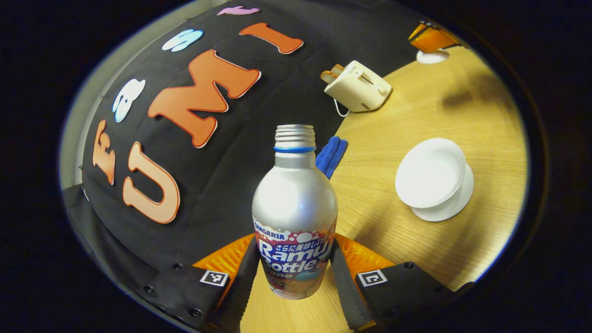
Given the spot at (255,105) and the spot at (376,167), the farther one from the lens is the spot at (255,105).
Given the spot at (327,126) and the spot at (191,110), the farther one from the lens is the spot at (327,126).
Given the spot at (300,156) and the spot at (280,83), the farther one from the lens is the spot at (280,83).
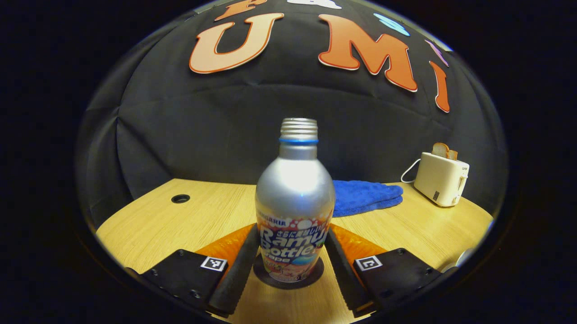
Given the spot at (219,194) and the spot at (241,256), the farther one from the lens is the spot at (219,194).
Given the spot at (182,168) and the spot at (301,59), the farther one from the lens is the spot at (182,168).
